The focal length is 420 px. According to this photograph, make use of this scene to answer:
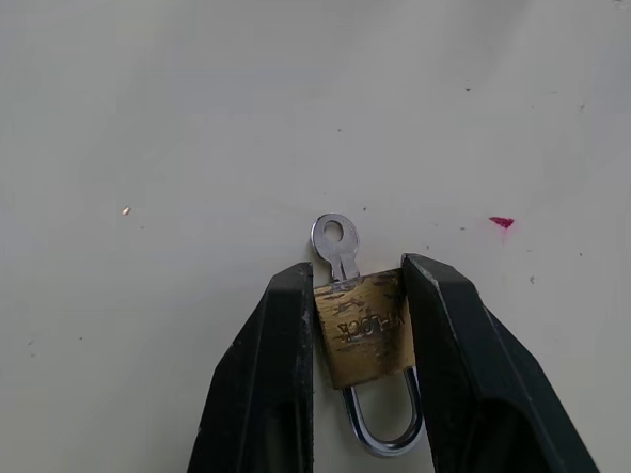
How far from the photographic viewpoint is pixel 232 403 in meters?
0.062

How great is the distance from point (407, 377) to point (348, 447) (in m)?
0.021

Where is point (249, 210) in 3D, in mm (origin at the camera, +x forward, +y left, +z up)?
(109, 17, 7)

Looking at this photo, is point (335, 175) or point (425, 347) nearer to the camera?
point (425, 347)

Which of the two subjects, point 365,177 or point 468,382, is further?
point 365,177

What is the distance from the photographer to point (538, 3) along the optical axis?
0.445 feet

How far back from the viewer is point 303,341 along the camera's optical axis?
70 mm

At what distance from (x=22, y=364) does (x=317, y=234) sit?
2.95 inches

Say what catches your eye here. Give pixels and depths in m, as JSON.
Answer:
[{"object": "key", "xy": [336, 245], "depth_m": 0.106}, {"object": "brass padlock", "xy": [364, 341], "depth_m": 0.095}]

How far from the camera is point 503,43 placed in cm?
13.1

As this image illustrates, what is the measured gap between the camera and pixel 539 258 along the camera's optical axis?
11.5 cm

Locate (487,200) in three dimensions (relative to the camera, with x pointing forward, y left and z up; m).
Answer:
(0.117, -0.048, 0.010)

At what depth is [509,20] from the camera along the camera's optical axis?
0.437 feet

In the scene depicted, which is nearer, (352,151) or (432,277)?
(432,277)

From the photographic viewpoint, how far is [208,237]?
10.6 cm

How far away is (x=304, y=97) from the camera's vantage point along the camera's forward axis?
0.118 meters

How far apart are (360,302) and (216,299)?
1.38 inches
